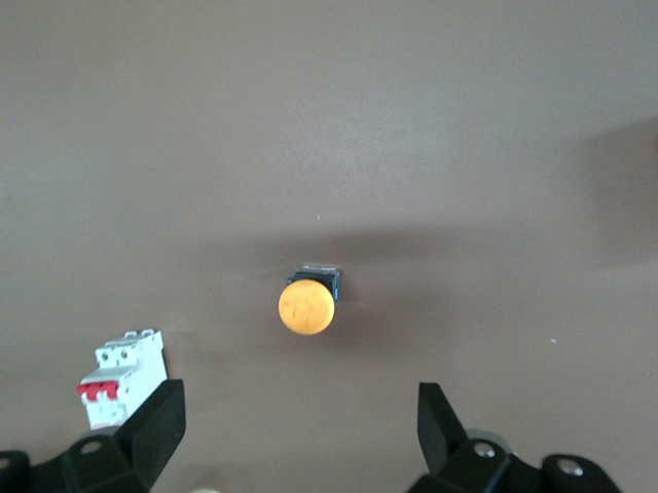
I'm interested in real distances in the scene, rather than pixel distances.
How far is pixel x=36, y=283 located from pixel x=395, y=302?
Roughly 339mm.
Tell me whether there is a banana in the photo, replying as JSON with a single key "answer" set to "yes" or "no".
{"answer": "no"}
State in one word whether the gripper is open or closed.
Open
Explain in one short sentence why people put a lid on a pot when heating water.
A lid traps heat so the water boils faster.
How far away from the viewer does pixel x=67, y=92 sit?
Roughly 347mm.
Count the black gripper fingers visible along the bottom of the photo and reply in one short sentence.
There are two black gripper fingers.
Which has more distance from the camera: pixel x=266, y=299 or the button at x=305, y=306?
Pixel x=266, y=299.
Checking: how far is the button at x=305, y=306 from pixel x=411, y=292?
Roughly 113mm.
